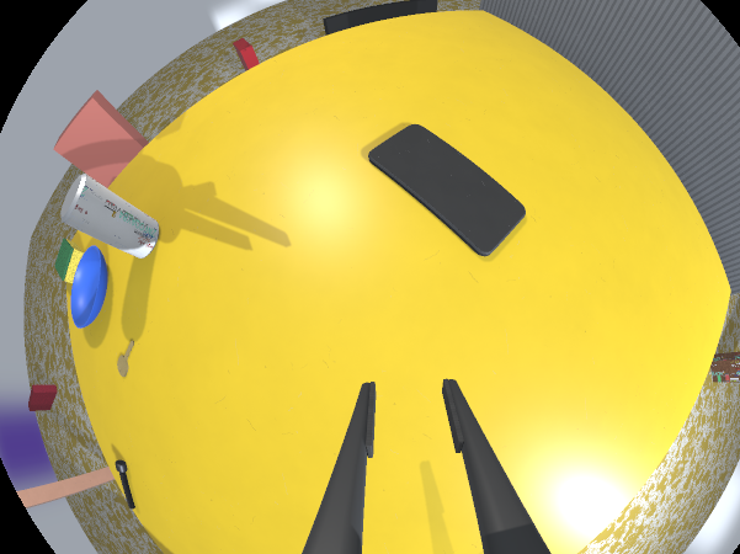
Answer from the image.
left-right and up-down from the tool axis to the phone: Right by 48 millimetres and up by 88 millimetres.
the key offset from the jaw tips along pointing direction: 64 millimetres.
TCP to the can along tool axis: 89 millimetres.
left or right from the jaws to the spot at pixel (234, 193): Left.
